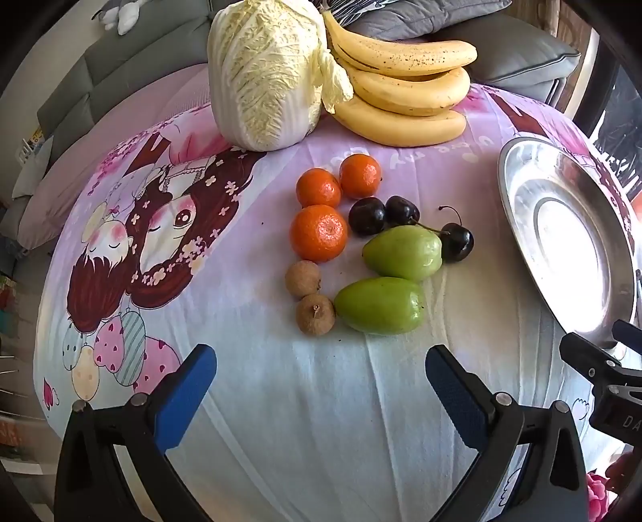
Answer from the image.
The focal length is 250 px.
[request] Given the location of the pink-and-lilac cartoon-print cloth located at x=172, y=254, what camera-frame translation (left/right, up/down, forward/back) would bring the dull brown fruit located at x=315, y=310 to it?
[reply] 140 millimetres left, then 42 millimetres up, then 60 millimetres forward
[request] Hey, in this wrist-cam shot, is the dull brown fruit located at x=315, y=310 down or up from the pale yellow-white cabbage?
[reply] Down
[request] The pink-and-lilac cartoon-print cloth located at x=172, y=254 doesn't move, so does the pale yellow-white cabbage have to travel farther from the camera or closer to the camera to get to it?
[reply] Farther
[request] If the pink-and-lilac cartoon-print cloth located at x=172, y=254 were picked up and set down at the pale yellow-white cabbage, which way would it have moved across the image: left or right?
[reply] Right
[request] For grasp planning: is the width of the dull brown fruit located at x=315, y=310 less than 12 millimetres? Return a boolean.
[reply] False
